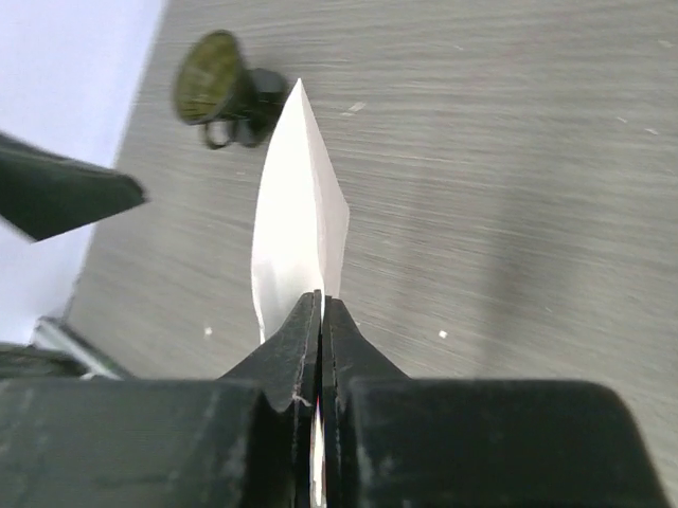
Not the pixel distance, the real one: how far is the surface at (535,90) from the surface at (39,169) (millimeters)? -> approx. 347 millimetres
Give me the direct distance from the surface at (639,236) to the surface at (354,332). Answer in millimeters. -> approx. 282 millimetres
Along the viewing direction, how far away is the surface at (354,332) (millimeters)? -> approx. 110 millimetres
